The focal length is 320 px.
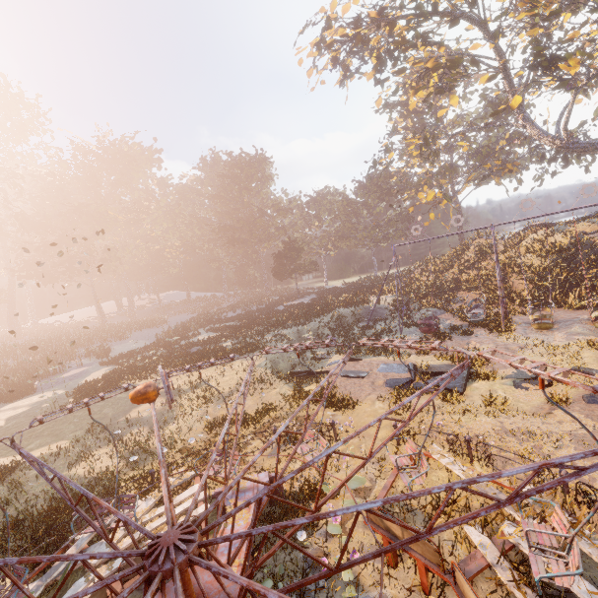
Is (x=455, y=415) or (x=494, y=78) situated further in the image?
(x=494, y=78)

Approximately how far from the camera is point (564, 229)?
25557mm

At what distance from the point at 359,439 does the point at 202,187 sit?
76016 millimetres

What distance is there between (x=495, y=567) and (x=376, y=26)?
94.3ft

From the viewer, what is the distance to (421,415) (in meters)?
11.0

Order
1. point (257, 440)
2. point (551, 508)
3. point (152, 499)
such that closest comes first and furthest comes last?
point (551, 508), point (152, 499), point (257, 440)

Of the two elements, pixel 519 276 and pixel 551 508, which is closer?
pixel 551 508

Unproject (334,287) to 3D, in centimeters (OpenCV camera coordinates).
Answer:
(570, -192, 5119)

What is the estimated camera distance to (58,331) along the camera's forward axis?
162 feet

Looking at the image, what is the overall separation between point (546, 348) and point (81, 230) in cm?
5927

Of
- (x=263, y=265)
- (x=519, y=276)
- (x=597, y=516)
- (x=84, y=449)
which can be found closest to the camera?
(x=597, y=516)

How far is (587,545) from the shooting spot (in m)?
5.01

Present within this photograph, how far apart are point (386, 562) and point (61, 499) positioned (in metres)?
9.26

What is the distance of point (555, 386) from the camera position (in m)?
11.6

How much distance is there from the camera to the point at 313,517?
3.21m

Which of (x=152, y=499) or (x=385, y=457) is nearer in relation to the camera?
(x=152, y=499)

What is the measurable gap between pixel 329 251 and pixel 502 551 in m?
71.4

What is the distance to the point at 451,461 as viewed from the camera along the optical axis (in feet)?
24.5

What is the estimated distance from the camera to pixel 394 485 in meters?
8.06

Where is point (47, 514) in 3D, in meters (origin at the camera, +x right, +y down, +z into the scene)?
(-7.19, 6.17, 8.96)

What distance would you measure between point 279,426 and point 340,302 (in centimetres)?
2276

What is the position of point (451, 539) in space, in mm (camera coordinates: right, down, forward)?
(3057, 4822, 6384)

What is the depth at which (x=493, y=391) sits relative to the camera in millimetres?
12152
